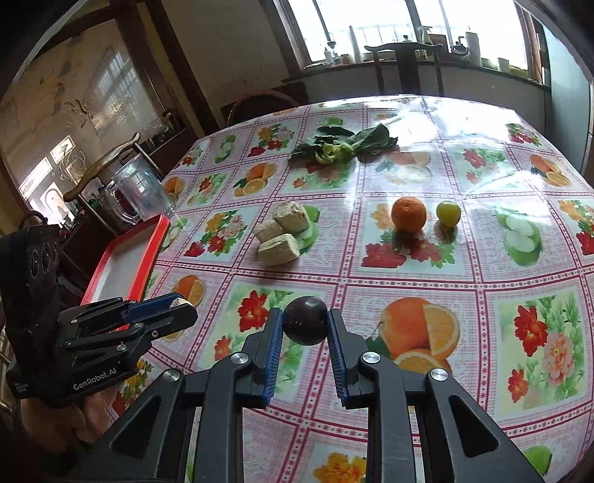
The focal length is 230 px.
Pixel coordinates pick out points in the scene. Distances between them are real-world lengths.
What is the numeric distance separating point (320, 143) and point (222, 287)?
0.263 metres

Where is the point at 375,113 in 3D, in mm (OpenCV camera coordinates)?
(139, -272, 360)

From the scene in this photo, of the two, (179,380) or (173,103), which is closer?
(179,380)

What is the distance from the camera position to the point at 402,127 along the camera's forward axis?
0.318 metres

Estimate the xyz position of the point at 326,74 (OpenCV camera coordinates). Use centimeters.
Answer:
(15.6, -120.5, 116.6)

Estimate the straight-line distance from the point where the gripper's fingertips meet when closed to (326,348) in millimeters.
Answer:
50

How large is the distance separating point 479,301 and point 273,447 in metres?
0.193

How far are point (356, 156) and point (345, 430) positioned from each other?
0.339 meters

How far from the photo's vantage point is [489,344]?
4.61 inches

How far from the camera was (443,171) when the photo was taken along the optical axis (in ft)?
0.801

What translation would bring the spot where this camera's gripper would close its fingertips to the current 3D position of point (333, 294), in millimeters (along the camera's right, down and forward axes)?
(25, -4, 64)

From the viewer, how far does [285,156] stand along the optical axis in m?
0.381

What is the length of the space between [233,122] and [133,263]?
1755 millimetres

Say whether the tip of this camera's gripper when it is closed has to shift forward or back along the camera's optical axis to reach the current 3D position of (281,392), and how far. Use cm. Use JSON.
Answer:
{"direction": "forward", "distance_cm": 1.9}

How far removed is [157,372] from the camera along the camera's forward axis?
183 millimetres

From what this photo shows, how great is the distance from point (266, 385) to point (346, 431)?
0.098 m

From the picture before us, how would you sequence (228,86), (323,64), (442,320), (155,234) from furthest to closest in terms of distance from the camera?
(228,86) → (323,64) → (155,234) → (442,320)

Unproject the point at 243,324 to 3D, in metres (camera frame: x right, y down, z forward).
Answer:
(-0.054, 0.062, 0.198)

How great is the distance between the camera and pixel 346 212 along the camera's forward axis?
0.832 feet

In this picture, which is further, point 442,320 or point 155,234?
point 155,234

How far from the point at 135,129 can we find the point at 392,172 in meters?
1.683

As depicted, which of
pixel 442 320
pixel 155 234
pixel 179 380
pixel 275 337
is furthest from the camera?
pixel 155 234

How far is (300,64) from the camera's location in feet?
3.862

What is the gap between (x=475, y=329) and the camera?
13.0cm

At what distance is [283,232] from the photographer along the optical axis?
251mm

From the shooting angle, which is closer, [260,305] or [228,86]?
[260,305]

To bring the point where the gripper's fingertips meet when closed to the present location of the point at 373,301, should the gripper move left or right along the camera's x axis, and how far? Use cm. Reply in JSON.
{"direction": "right", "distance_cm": 5.6}
